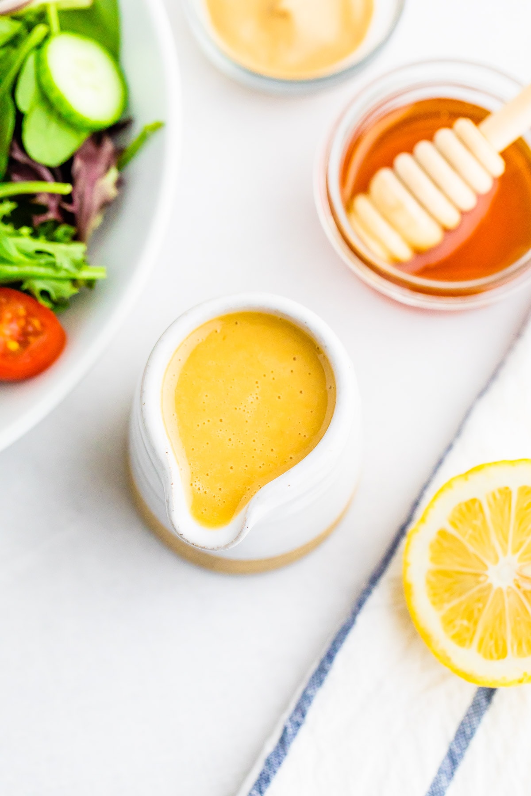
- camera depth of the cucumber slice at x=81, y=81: 15.9 in
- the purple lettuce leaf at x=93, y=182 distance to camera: 16.3 in
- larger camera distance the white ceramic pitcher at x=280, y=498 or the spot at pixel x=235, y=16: the spot at pixel x=235, y=16
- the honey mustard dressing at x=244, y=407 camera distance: 14.3 in
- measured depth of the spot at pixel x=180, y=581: 16.7 in
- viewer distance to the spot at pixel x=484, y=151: 16.6 in
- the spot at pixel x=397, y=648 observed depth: 16.4 in
